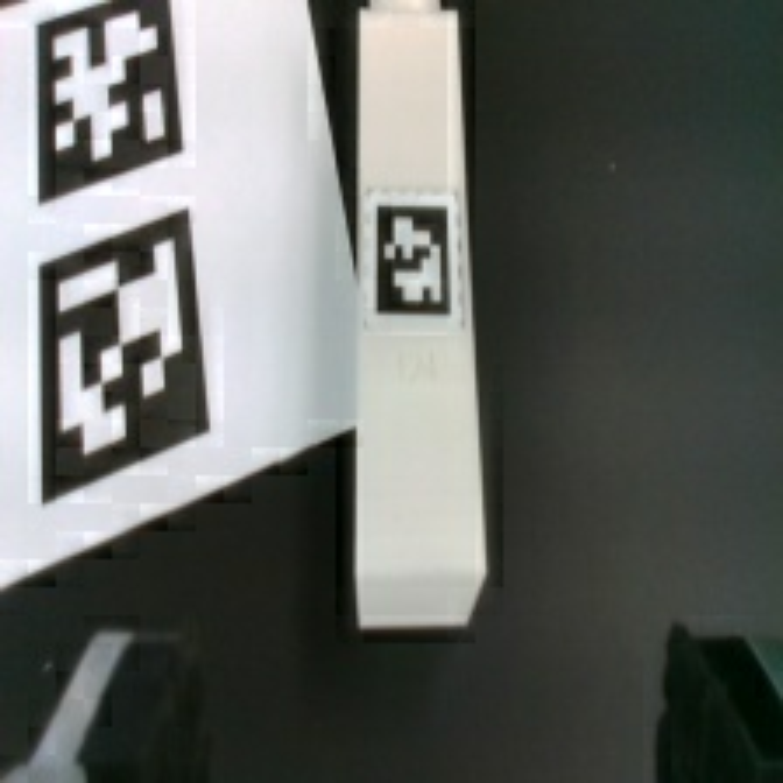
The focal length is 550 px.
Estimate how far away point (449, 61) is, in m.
0.17
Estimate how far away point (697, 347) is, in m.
0.18
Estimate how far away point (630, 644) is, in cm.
15.4
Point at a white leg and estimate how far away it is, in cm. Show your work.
Position in the image: (414, 333)
Edges: (365, 316), (470, 316)
Size in the image = 470 - 365 = 105 px
Real size ≈ 2.8 cm
Distance = focal length · real size / size in the image = 550 · 2.8 / 105 = 14.7 cm
